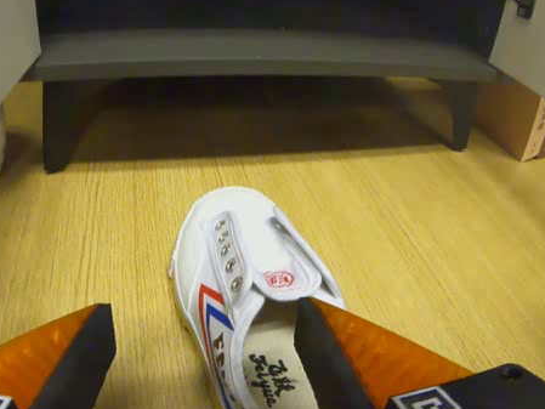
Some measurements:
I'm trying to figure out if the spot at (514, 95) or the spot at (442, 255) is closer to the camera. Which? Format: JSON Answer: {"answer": "spot at (442, 255)"}
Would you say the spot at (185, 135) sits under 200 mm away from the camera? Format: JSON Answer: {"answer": false}
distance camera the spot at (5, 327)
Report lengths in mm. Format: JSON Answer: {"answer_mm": 214}
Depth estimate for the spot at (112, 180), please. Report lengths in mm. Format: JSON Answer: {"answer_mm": 342}
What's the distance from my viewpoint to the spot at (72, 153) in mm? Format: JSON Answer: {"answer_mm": 362}
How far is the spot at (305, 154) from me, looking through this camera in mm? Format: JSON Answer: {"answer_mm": 411}
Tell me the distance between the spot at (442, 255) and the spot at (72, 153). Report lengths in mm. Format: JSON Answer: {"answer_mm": 378}
